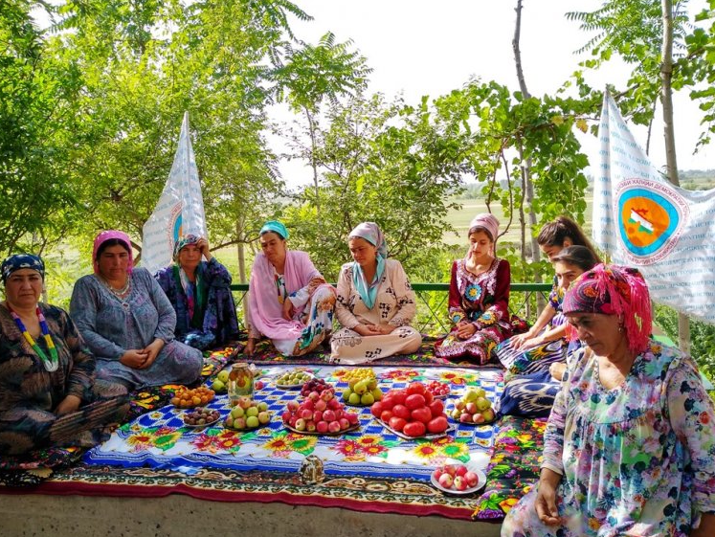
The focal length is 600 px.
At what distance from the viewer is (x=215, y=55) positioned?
1001 cm

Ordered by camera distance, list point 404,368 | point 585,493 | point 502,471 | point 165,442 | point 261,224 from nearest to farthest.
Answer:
point 585,493, point 502,471, point 165,442, point 404,368, point 261,224

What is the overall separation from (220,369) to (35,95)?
2.99 metres

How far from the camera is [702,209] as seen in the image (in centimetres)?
417

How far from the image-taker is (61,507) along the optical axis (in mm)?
3195

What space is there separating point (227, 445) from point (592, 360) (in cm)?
225

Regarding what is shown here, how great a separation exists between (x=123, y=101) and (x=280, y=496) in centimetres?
673

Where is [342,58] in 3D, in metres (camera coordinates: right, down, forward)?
(-0.24, -3.21, 9.22)

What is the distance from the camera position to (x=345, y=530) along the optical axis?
291 centimetres

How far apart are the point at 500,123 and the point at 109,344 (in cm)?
402

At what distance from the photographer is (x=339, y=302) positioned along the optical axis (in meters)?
5.80

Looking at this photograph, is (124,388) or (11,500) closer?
(11,500)

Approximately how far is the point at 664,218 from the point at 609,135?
0.78 m

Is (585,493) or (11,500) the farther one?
(11,500)

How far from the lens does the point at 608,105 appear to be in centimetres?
463

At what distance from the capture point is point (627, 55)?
7944mm

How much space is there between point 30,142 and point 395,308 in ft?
11.5

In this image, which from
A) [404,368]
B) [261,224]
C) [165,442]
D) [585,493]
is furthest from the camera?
[261,224]

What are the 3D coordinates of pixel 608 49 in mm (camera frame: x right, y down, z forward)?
(2265, -1980, 5448)

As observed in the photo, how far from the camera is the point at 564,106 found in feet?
18.2

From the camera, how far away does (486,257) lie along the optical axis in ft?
18.1

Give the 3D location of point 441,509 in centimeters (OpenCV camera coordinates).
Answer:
(40, 113, 283)
